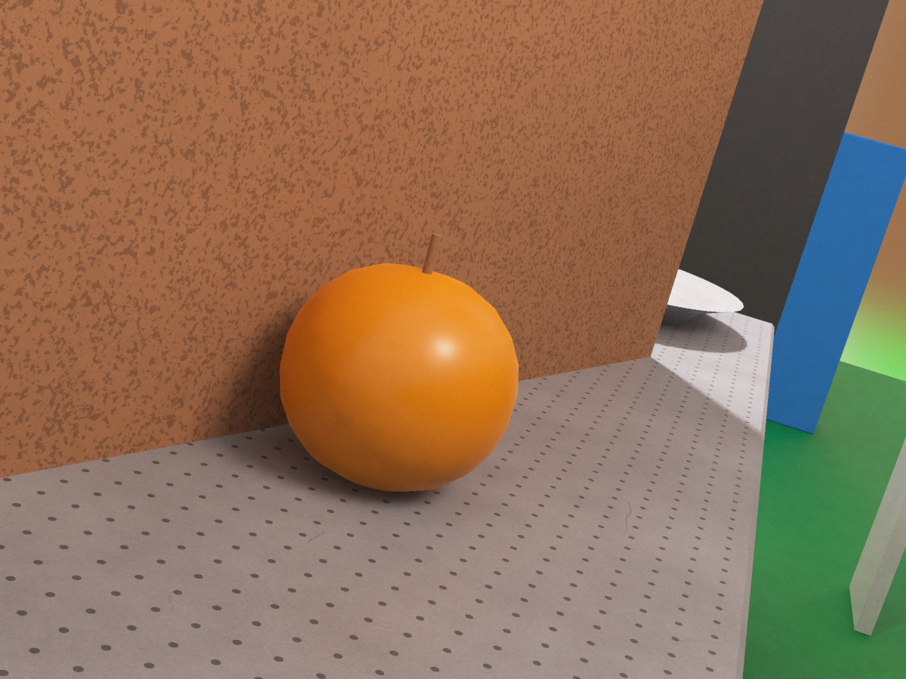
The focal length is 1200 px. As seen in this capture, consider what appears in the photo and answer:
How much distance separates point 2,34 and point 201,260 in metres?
0.078

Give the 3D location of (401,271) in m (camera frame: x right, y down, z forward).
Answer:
(-0.013, -0.017, 0.299)

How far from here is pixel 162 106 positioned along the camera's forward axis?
26.0cm

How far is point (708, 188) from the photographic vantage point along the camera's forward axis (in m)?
0.911

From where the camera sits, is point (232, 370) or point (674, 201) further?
point (674, 201)

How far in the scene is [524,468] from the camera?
13.91 inches

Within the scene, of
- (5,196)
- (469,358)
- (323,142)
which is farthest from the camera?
(323,142)

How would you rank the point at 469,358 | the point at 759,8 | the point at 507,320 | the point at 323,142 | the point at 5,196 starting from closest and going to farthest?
the point at 5,196
the point at 469,358
the point at 323,142
the point at 507,320
the point at 759,8

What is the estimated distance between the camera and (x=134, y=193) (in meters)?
0.263

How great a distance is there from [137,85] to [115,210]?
1.08 inches

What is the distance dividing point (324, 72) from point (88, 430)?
104mm

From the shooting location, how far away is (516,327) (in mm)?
427

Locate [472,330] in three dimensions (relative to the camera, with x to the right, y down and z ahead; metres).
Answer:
(0.005, -0.002, 0.290)

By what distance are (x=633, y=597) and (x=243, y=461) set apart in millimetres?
102

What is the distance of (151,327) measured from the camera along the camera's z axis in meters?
0.281

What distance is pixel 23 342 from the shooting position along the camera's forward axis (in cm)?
25.3

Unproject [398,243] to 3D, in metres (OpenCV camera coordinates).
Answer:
(-0.016, -0.028, 0.350)

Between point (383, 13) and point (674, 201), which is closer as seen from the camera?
point (383, 13)

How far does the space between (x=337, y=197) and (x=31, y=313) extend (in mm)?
95

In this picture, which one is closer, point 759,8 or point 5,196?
point 5,196

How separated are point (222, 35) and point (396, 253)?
3.96 inches

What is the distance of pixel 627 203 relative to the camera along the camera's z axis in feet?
1.521

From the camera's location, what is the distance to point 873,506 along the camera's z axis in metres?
3.005
